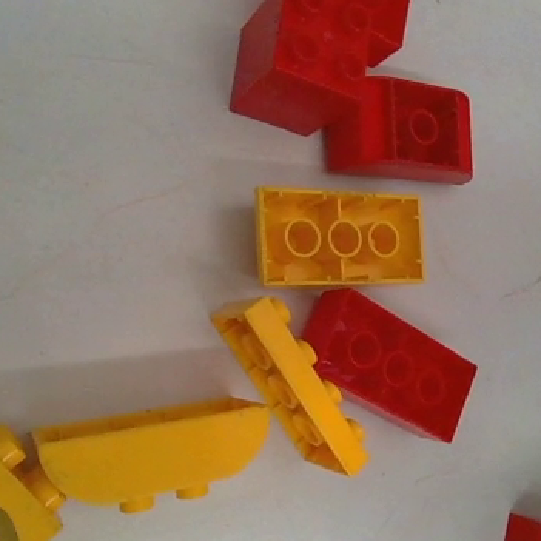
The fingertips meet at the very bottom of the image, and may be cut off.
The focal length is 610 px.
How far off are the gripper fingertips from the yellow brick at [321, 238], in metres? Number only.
0.124
